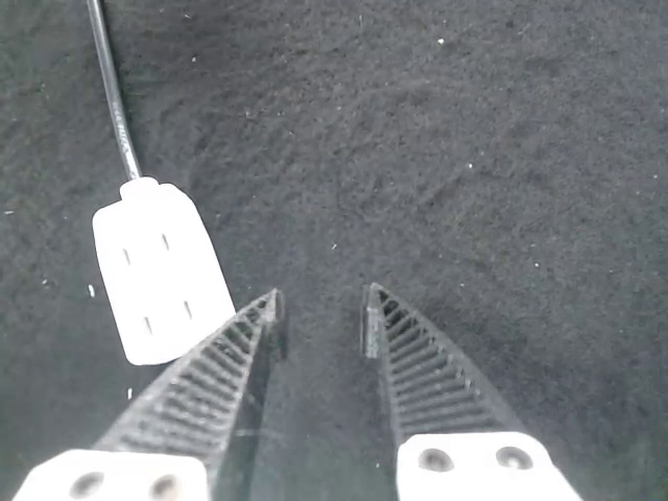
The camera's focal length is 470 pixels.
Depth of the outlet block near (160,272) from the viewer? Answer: 13.7 centimeters from the camera.
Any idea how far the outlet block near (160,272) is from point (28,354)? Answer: About 5.8 centimeters.
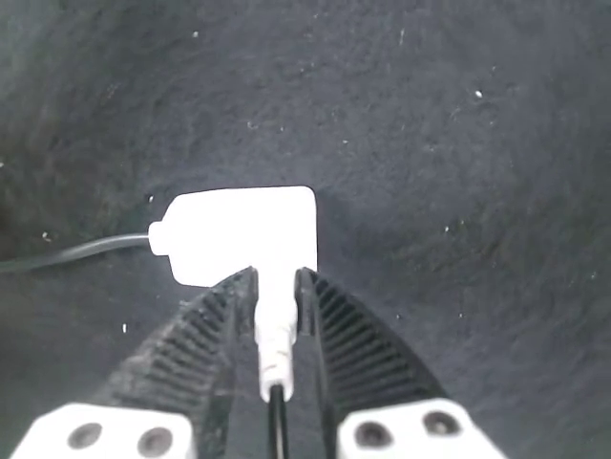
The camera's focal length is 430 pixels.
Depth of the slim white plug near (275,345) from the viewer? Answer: 11.4 centimeters from the camera.
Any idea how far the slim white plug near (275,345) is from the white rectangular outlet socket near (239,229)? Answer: About 4.0 centimeters.
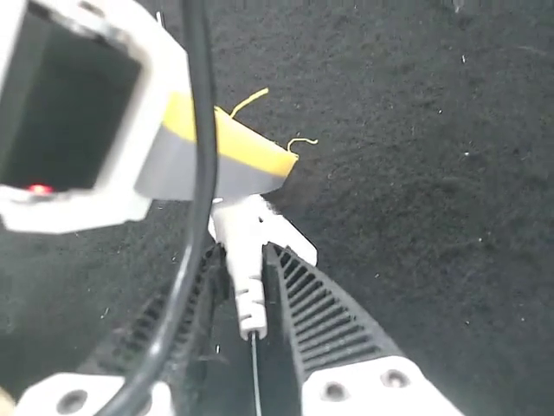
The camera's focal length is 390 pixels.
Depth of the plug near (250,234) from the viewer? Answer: 12.7 centimeters from the camera.
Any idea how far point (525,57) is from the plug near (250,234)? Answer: About 20.4 centimeters.
